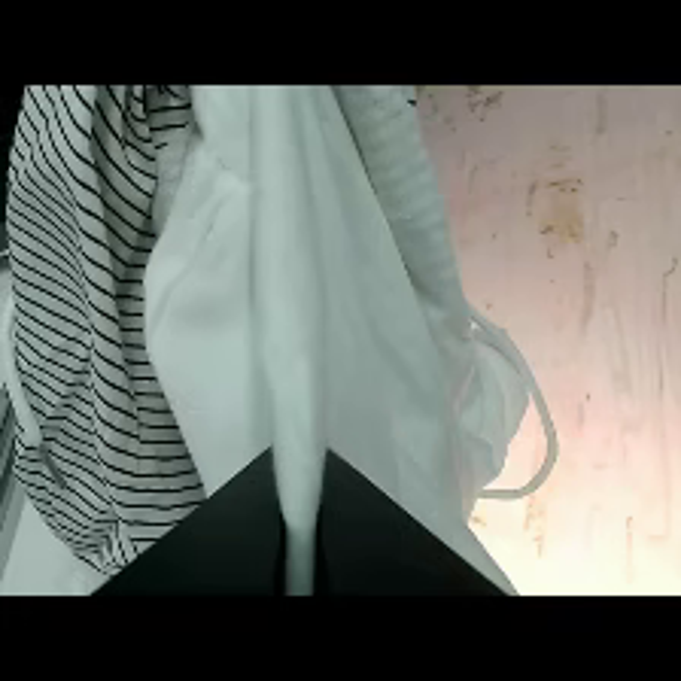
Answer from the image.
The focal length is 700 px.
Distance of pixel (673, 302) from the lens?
Approximately 36.4 cm
